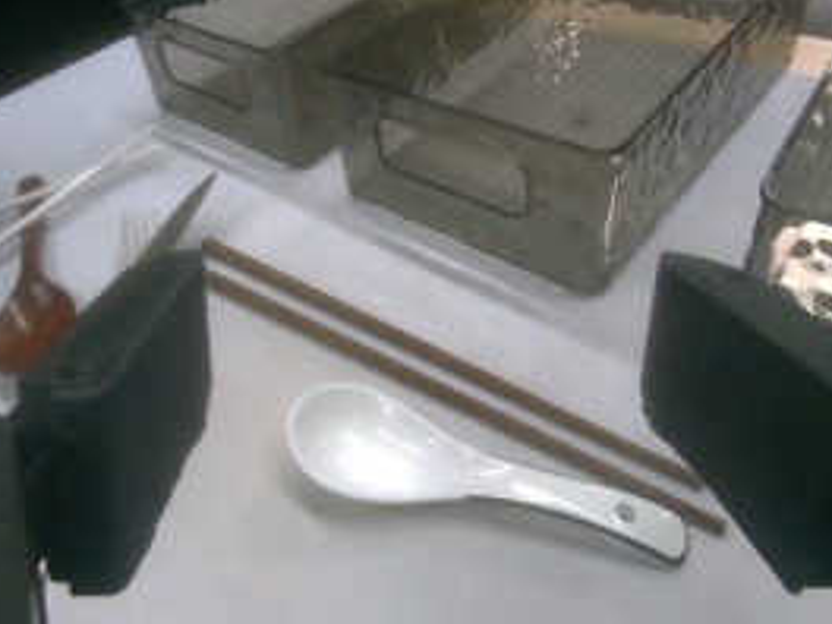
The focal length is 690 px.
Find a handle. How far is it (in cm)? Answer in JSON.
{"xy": [609, 508], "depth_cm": 21.6}
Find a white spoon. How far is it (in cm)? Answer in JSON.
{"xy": [373, 452], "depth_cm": 24.9}
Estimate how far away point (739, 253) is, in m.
0.308
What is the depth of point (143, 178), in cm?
42.2
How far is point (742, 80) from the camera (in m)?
0.344
